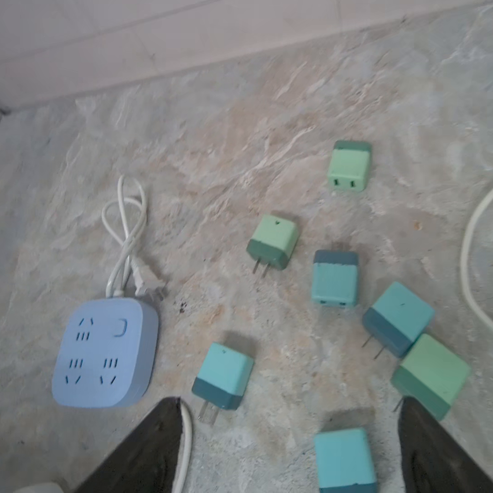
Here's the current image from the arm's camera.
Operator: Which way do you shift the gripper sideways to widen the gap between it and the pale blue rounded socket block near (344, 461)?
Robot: left
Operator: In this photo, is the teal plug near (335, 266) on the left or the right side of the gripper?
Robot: right
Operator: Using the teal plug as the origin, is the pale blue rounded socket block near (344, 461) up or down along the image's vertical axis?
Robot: down
